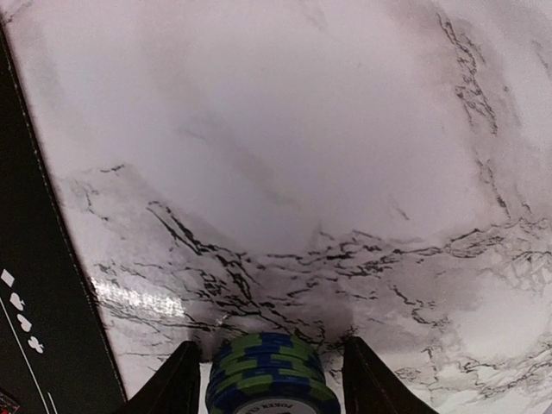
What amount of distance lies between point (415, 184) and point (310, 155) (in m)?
0.033

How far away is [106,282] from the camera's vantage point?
0.087 m

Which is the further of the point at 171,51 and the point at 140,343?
the point at 140,343

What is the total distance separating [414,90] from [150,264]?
0.094 metres

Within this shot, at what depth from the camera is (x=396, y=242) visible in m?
0.086

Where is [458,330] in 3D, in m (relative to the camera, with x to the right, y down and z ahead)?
(0.077, 0.051, 0.097)

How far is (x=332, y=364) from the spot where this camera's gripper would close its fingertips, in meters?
0.024

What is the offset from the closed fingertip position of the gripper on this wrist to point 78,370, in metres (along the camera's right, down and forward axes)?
(-0.081, 0.018, 0.001)

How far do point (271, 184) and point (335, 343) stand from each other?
0.060 meters

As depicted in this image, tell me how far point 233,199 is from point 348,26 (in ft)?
0.190

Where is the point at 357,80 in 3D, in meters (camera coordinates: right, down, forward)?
(0.024, -0.034, 0.074)

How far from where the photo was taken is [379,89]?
0.074m

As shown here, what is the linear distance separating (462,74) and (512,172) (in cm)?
4.0

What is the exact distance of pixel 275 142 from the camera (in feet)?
0.254

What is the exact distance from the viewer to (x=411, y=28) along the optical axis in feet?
0.228

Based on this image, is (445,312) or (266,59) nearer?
(266,59)

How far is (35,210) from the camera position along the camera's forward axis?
0.078 metres

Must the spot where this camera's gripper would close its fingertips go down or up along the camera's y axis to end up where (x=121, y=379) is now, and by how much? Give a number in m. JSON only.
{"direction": "down", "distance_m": 0.020}

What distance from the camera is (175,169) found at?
7.8 centimetres

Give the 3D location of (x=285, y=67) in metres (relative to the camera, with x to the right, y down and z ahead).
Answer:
(0.004, -0.036, 0.073)

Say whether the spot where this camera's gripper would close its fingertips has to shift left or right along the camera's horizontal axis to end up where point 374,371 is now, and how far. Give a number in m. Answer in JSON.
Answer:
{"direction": "right", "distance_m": 0.028}

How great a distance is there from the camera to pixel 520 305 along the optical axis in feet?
0.315

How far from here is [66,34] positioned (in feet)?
0.219

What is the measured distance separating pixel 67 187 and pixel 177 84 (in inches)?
1.86

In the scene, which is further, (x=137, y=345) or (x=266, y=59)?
(x=137, y=345)
